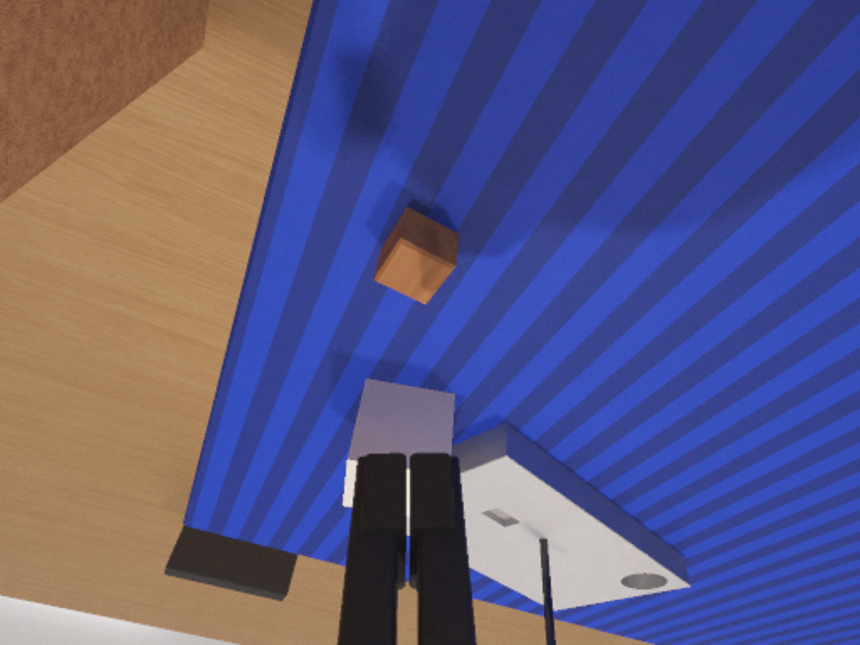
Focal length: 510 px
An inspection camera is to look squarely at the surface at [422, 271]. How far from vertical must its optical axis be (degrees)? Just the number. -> 0
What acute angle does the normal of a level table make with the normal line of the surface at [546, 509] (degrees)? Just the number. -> 0
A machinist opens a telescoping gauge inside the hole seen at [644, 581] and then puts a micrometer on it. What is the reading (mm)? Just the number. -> 30
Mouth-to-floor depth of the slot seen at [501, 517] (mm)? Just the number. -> 4
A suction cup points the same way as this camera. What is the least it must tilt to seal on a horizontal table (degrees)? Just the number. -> 45
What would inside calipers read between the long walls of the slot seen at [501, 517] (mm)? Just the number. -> 12
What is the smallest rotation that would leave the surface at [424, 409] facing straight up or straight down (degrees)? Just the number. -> 90
